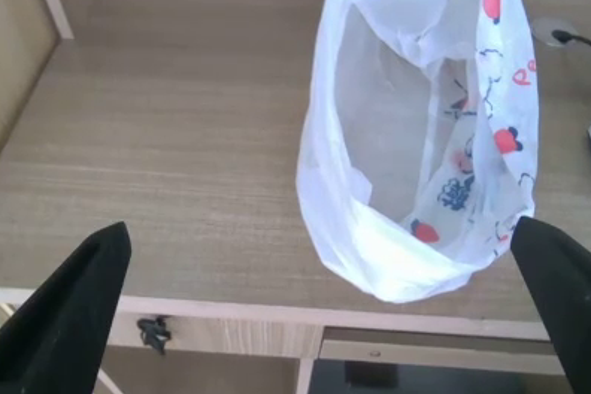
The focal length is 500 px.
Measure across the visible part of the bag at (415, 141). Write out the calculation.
Actual size ≈ 20.5 cm
Endpoints: (300, 141), (538, 141)
Size in the image = 538 − 300 = 238 px
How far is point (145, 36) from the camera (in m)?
0.58
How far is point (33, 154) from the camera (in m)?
0.48
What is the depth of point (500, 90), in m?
0.44
